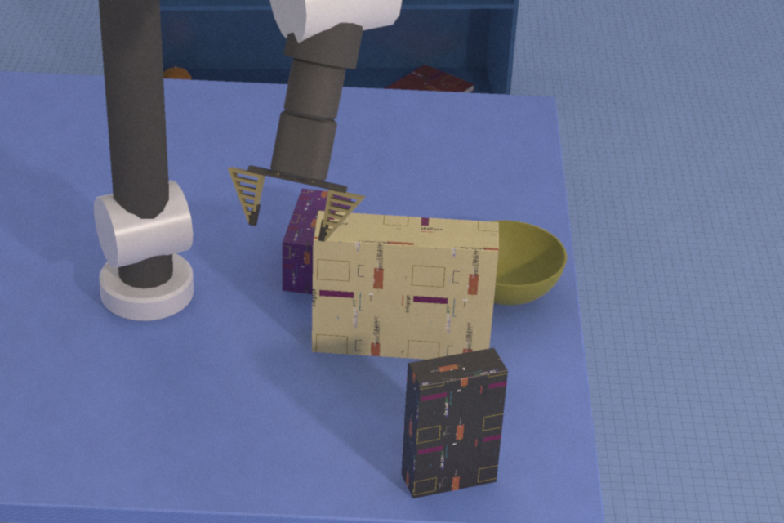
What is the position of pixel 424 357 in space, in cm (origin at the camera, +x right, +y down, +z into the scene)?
(3.9, 11.7, 198.1)

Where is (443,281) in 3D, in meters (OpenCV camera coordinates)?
(0.061, 0.024, 1.913)

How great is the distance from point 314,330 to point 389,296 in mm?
106

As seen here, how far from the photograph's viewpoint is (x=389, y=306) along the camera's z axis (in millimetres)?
1939

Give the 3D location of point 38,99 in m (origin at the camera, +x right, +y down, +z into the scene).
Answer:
(-0.533, -0.244, 2.453)

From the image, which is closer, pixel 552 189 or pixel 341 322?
pixel 341 322

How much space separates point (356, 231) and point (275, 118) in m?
0.576

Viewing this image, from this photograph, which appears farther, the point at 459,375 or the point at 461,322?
the point at 461,322

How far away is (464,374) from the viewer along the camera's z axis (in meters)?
1.709

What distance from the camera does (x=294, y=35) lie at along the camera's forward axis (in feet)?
4.891

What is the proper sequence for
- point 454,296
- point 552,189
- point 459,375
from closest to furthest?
point 459,375 → point 454,296 → point 552,189

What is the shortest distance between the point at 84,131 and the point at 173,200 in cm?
46.0

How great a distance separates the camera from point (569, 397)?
6.352 feet

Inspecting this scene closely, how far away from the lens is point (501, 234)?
7.010 ft

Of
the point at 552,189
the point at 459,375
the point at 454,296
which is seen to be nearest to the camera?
the point at 459,375

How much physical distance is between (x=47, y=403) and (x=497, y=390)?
1.764 feet

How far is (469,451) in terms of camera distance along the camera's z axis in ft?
5.806

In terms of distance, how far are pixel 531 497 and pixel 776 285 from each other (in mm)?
1584

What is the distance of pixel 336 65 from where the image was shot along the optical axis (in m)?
1.487

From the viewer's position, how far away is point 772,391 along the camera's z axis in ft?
9.751

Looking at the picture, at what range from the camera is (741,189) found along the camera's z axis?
3526 millimetres

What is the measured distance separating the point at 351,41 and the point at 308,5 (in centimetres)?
6.1
